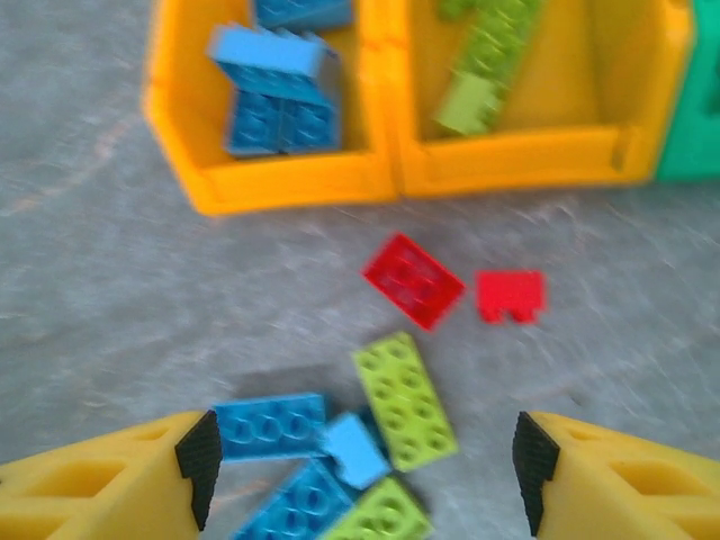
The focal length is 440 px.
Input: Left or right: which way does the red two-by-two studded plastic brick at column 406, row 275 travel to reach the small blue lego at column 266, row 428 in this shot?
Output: left
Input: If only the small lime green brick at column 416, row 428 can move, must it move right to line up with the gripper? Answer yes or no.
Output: no
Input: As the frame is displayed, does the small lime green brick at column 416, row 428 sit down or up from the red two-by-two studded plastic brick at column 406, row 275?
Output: down
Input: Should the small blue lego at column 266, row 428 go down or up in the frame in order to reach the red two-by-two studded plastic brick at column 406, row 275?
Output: up
